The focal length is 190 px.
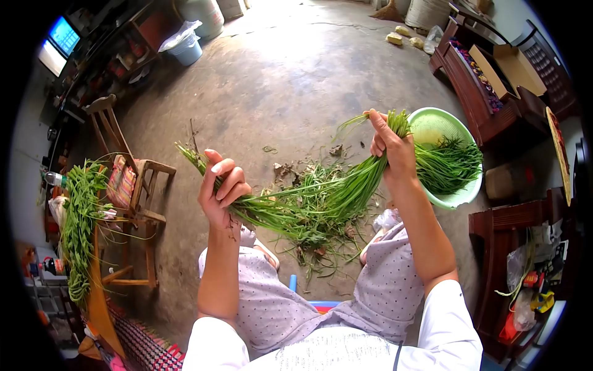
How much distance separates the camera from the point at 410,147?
24.8 centimetres

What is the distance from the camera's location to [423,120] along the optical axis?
517 millimetres

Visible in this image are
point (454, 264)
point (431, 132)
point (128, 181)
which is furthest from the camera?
point (128, 181)

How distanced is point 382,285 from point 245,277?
1.057 ft

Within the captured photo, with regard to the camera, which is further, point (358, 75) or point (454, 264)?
point (358, 75)

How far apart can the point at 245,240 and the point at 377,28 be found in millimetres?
1748

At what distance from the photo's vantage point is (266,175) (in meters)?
0.897

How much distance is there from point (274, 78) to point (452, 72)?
44.69 inches

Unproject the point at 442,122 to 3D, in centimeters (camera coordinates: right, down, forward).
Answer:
(50.8, -22.2, 50.3)

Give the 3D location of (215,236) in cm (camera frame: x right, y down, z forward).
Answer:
(-13.8, 8.3, 28.6)

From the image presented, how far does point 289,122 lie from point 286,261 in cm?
67.9

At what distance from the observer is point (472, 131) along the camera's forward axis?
0.697 m

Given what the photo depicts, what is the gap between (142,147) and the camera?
3.417 feet

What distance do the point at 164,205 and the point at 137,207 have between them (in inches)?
10.54

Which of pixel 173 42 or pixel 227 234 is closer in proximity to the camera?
pixel 227 234

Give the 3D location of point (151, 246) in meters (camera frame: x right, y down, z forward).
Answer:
(-0.897, 0.365, 0.854)

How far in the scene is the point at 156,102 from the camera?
1127mm

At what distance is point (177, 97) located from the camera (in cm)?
109.4

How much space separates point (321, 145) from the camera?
35.31 inches

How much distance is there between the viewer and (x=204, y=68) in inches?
44.70

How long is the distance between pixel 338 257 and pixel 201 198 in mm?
691

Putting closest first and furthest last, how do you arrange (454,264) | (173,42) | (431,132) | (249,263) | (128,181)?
(454,264) → (249,263) → (431,132) → (128,181) → (173,42)

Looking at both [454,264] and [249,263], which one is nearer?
[454,264]
